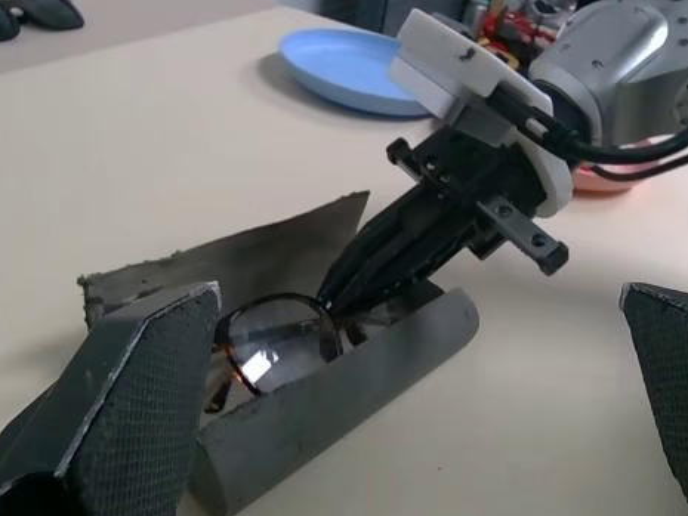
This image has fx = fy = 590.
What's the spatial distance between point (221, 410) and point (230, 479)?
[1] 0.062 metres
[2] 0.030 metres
[2]
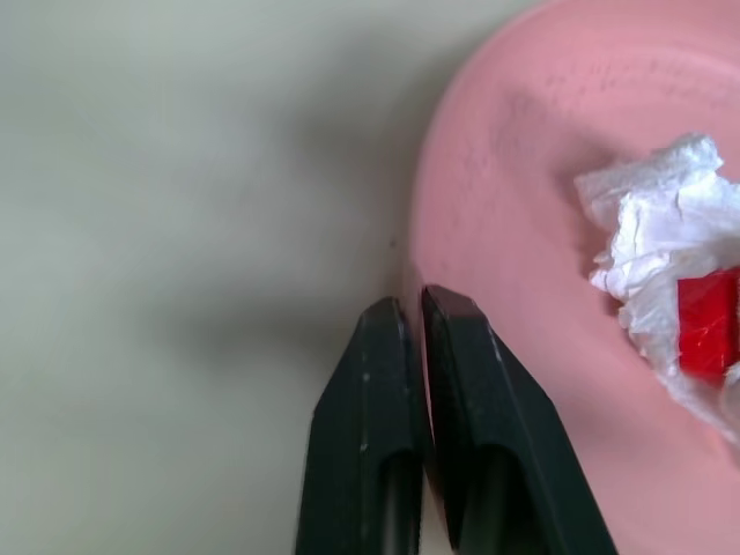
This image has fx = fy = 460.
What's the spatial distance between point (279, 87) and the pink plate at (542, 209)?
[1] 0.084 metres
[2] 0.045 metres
[1]
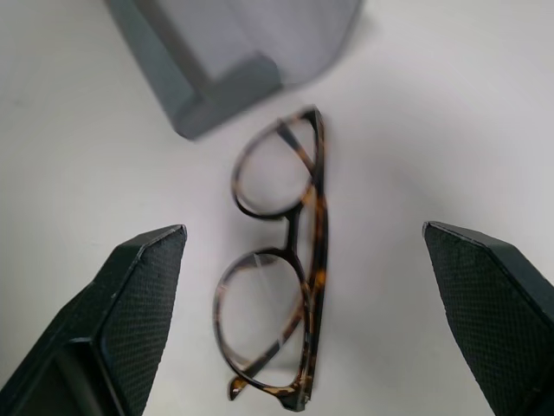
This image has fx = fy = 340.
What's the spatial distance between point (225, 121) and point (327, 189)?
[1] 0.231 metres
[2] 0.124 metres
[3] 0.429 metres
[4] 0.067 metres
[4]
